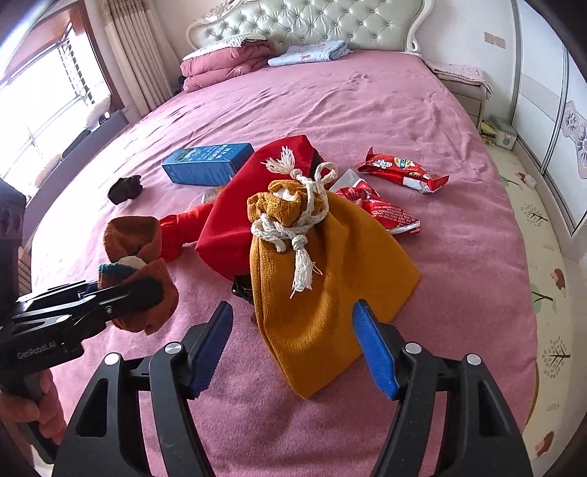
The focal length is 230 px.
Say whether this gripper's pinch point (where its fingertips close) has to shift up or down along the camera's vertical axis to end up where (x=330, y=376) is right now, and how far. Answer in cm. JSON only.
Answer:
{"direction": "down", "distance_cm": 4.8}

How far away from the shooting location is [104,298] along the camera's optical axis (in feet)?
0.299

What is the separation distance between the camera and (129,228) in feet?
0.421

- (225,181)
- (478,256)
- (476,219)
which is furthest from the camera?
(225,181)

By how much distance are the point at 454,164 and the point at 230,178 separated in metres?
0.314

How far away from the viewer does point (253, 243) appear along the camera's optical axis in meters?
0.138

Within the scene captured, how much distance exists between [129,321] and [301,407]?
12.5 cm

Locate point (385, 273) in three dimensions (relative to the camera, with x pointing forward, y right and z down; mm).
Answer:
(146, 64, 18)

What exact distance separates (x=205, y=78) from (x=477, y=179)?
69.56 inches

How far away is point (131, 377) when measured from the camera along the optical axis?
0.057 metres

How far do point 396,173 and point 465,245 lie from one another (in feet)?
0.364

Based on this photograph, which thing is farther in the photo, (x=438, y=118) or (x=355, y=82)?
(x=355, y=82)

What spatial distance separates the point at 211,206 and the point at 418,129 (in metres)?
0.356

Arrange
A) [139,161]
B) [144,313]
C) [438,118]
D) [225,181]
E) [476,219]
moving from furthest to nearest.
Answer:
[139,161]
[438,118]
[225,181]
[476,219]
[144,313]

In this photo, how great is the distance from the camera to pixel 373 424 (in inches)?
4.23

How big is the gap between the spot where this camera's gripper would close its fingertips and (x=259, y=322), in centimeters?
2.3

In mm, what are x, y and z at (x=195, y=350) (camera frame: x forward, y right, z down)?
(74, -37, 39)

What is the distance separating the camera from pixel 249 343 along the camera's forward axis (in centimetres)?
15.9

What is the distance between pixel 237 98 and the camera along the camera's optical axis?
0.656 meters

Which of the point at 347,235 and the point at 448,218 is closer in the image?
the point at 347,235

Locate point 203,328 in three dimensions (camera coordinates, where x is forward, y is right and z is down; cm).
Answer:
(8.8, -3.9, 3.5)

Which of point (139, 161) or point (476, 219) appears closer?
point (476, 219)

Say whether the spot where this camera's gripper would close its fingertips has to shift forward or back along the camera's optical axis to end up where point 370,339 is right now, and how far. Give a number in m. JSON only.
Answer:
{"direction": "back", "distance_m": 0.042}

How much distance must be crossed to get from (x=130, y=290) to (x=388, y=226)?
0.197m

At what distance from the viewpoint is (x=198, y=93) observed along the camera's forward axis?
3.773ft

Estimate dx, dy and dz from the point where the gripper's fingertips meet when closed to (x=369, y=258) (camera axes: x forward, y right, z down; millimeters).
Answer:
(12, 49, -29)

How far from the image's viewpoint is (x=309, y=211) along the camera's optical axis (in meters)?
0.118
